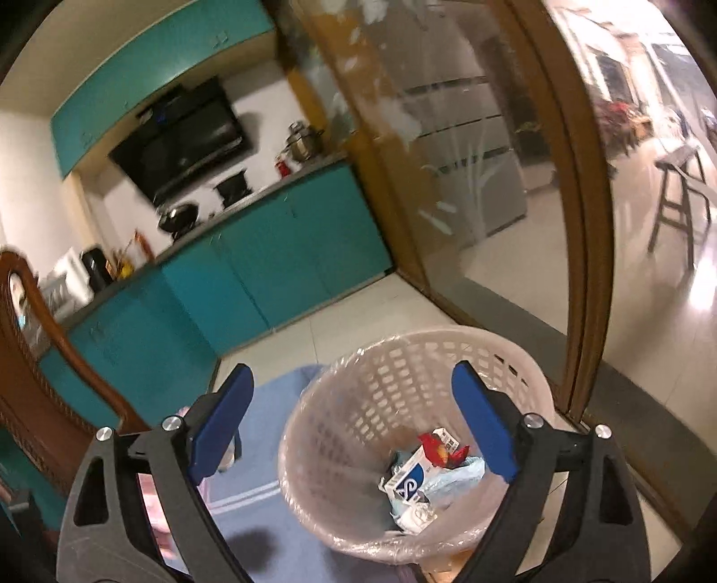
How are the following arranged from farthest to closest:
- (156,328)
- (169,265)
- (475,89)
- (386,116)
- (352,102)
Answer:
(169,265), (156,328), (352,102), (386,116), (475,89)

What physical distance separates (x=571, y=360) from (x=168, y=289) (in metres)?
1.808

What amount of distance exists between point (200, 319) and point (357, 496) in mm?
1544

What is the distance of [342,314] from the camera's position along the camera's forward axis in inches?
59.81

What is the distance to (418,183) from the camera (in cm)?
82.7

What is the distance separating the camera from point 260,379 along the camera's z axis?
127.8 centimetres

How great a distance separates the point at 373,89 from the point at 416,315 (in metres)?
0.947

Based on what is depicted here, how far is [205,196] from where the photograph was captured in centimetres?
164.7

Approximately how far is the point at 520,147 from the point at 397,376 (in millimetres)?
422

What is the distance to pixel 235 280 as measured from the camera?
1.474 metres

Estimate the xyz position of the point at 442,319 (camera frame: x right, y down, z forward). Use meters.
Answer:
(0.376, 0.118, 1.132)

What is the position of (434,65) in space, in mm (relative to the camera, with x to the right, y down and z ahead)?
(164, -466, 408)

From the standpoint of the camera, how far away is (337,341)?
1.312m

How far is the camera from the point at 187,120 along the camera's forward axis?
1273mm

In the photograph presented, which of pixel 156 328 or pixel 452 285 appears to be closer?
pixel 452 285

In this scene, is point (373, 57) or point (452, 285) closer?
point (373, 57)

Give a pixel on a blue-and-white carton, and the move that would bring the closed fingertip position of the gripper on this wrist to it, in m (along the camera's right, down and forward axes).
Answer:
(410, 477), offset (0.078, 0.228, 0.192)

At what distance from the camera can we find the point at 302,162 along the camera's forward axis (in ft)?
5.585
